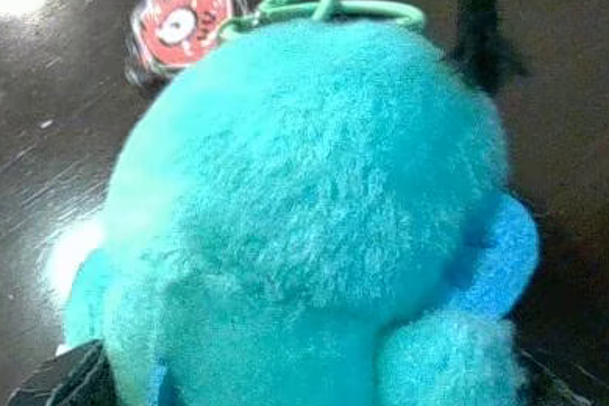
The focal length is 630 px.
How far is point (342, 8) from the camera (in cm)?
13.9
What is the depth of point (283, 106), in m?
0.085
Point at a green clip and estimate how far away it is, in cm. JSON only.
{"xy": [324, 3], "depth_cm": 13.9}
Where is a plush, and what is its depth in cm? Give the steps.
Position in the image: (309, 316)
Edge pixels: (104, 238), (522, 384)
Span in the image = sqrt((522 - 104)^2 + (384 - 238)^2) = 443 px
Physical span ≈ 6.0 cm
Depth = focal length * physical span / span in the image = 630 * 6.0 / 443 = 8.5 cm
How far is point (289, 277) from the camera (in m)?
0.084
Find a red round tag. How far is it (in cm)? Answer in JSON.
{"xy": [185, 25], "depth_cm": 15.4}
